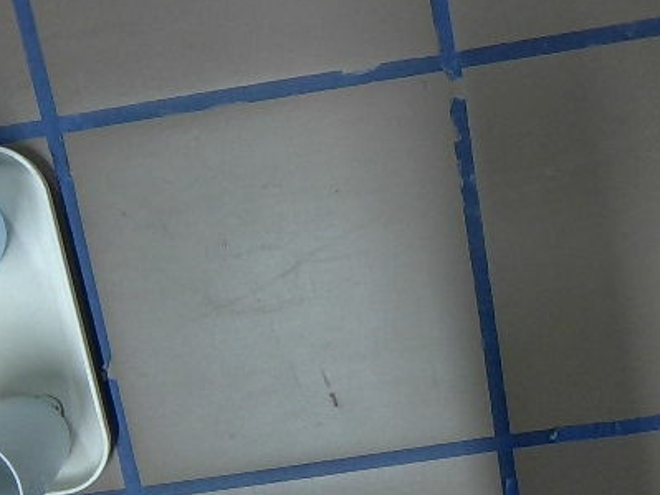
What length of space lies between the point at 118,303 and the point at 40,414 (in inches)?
3.12

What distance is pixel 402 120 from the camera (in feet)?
1.476

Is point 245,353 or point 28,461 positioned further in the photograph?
point 245,353

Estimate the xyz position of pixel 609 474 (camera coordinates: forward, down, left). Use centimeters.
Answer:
(47.4, 14.5, -17.8)

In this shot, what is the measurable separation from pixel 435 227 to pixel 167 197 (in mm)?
162

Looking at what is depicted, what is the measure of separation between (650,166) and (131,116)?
308 millimetres

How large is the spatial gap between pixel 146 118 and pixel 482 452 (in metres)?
0.291

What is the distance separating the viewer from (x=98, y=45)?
460mm

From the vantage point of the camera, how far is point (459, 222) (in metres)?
0.457

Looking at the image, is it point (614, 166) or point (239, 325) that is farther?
point (239, 325)

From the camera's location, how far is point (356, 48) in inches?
17.55

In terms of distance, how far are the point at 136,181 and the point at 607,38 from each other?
0.289 metres

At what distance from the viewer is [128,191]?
473 mm

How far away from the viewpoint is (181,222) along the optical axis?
0.473 metres

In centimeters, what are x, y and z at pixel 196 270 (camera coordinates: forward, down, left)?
(47.7, 1.4, 8.1)

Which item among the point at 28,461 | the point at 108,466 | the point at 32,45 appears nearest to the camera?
the point at 28,461

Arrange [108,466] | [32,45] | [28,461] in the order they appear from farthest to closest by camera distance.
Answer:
[108,466]
[32,45]
[28,461]

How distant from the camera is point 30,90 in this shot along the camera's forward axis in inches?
18.45

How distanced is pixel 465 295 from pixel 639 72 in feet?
0.541

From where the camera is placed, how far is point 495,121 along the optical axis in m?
0.444

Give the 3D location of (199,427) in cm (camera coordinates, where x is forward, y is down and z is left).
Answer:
(49.4, 11.5, 8.3)

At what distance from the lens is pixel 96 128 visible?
1.538ft

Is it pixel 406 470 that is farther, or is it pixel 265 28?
pixel 406 470
